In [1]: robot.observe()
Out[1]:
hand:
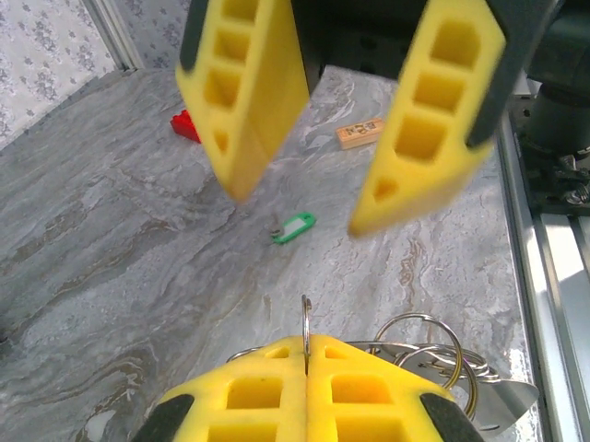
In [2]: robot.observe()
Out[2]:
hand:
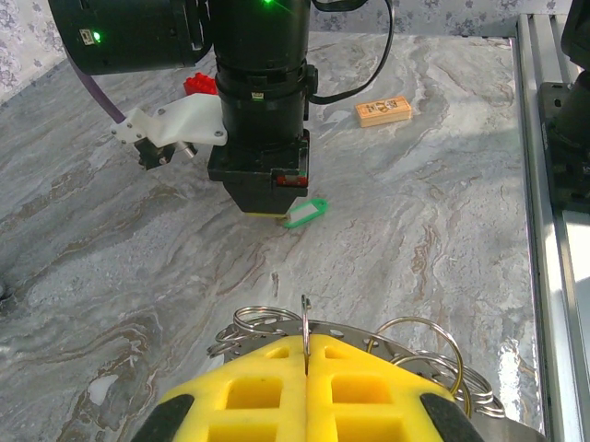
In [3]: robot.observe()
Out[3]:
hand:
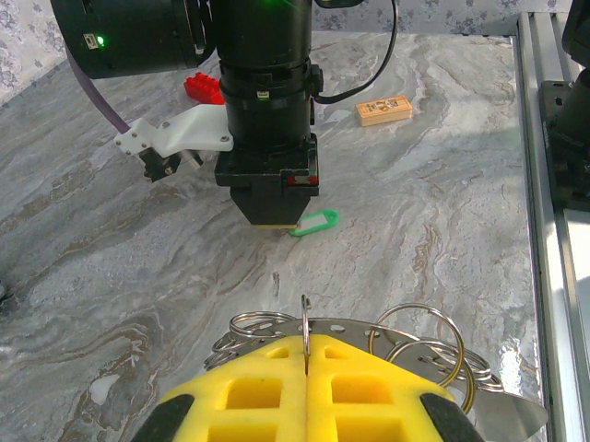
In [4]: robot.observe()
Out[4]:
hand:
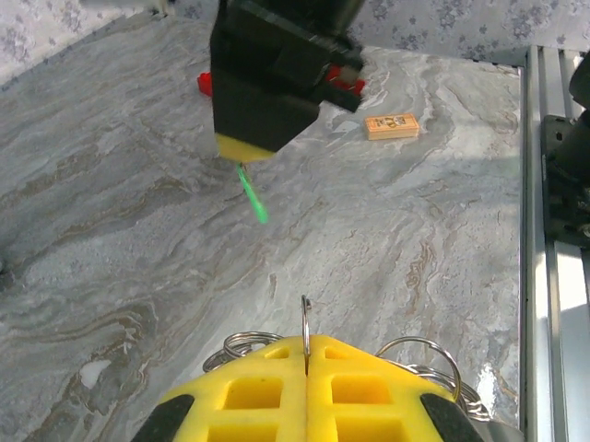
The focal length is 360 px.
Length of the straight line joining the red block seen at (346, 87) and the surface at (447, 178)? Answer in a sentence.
It's about 26.6 centimetres.
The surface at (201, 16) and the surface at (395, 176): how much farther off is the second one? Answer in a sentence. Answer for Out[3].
It's 18.0 centimetres farther away.
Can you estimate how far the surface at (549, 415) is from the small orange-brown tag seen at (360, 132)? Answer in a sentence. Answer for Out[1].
They're about 32.3 centimetres apart.
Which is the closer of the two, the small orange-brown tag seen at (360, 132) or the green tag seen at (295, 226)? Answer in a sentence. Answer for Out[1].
The nearer one is the green tag.
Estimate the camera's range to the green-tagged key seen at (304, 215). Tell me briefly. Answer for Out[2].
34.0 centimetres.
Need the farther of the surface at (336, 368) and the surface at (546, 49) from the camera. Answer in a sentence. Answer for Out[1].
The surface at (546, 49) lies farther out.
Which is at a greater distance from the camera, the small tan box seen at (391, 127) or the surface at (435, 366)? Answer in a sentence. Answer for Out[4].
My answer is the small tan box seen at (391, 127).
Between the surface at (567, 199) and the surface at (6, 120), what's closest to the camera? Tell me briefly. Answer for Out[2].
The surface at (567, 199), it seems.
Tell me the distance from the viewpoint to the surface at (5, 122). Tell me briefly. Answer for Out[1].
Looks like 58.7 centimetres.
